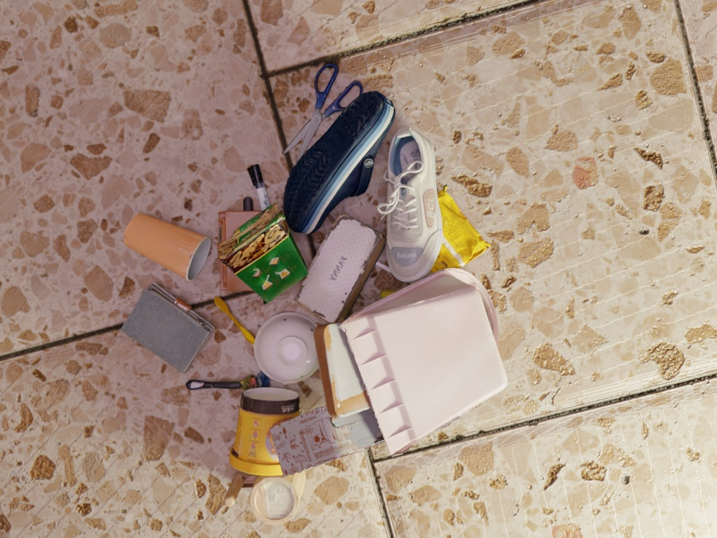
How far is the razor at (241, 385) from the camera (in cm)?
114.7
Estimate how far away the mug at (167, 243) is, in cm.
111.1
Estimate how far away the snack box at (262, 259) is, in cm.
104.8
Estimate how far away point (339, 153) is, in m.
1.039
